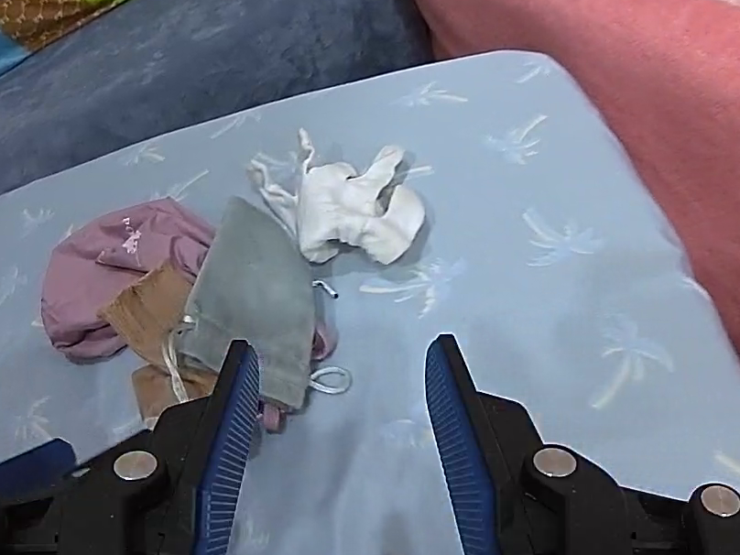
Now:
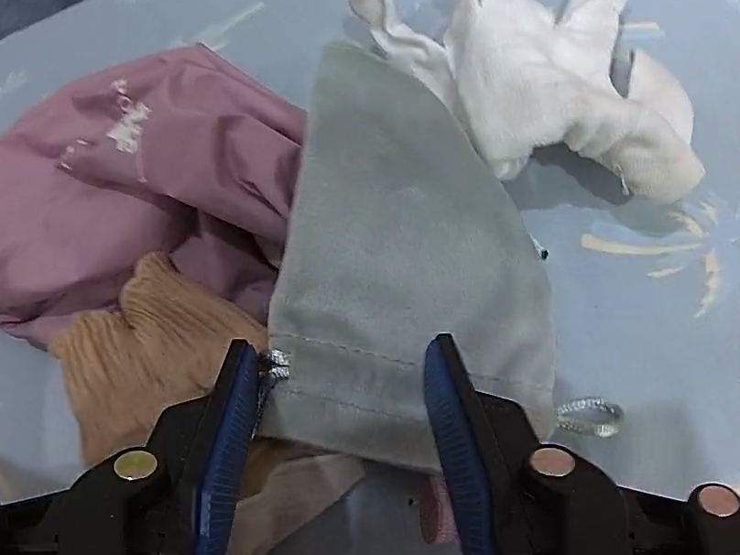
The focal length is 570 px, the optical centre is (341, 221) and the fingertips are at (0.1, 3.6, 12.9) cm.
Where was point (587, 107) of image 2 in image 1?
[339, 220]
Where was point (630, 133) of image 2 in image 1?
[363, 230]
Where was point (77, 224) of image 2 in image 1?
[106, 289]
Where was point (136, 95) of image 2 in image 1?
[135, 226]
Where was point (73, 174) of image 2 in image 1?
[104, 265]
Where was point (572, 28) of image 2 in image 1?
[364, 178]
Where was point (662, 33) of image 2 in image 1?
[432, 171]
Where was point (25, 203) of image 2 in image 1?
[77, 281]
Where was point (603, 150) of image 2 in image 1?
[354, 241]
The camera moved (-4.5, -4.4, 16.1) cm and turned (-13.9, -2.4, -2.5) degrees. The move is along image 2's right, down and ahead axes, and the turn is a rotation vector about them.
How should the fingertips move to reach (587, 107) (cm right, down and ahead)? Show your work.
Match in image 1: (339, 220)
Lens distortion: too large to triangulate
Estimated depth ≈ 12.7 cm
Right of the camera ≈ 6.0 cm
Down from the camera ≈ -2.8 cm
From the fingertips = (right, down, depth) − fingertips = (6.0, -2.8, 12.7) − (0.1, 3.6, 12.9) = (5.9, -6.4, -0.2) cm
If I closed now, would that point be between the fingertips? no
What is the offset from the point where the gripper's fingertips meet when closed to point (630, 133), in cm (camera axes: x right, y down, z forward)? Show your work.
Match in image 1: (363, 230)
Lens distortion: too large to triangulate
Estimated depth ≈ 12.5 cm
Right of the camera ≈ 7.1 cm
Down from the camera ≈ -2.2 cm
From the fingertips = (right, down, depth) − fingertips = (7.1, -2.2, 12.5) − (0.1, 3.6, 12.9) = (7.0, -5.8, -0.4) cm
If I closed now, would that point be between the fingertips? no
